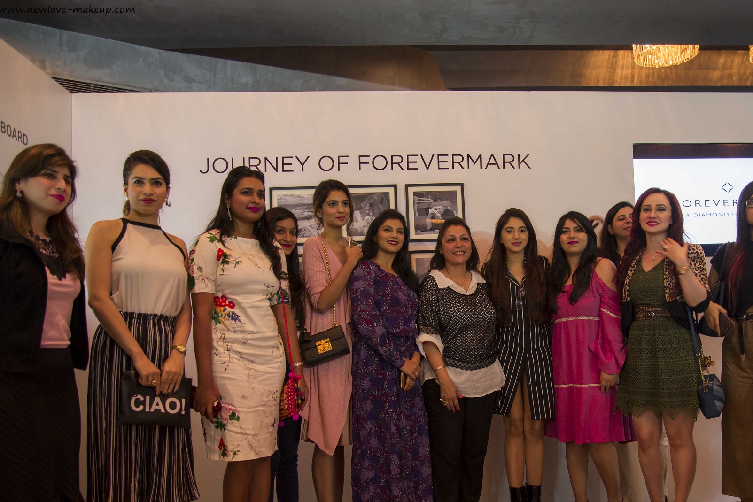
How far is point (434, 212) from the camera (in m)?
4.018
